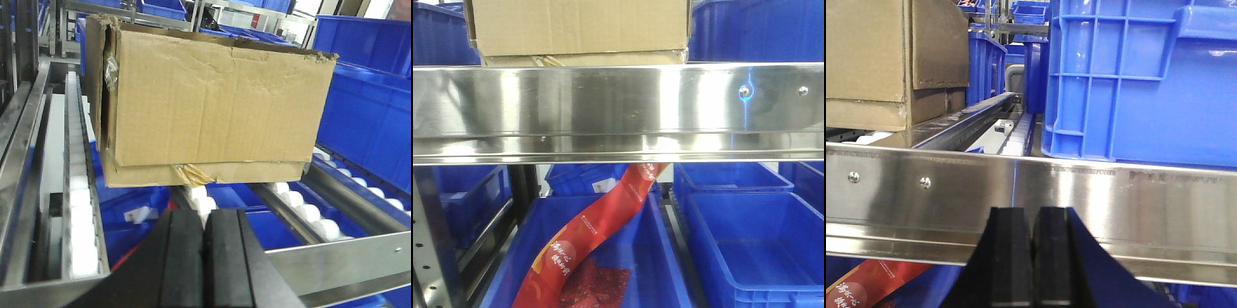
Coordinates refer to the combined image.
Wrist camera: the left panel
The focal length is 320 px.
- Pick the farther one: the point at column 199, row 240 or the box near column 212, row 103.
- the box near column 212, row 103
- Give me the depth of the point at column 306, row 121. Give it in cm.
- 47.0 centimetres
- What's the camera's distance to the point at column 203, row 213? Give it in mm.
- 397 millimetres
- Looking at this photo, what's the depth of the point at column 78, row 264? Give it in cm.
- 28.3 centimetres
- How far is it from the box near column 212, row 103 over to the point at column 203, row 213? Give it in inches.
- 5.5 inches
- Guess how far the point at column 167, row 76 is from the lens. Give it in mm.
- 368 millimetres
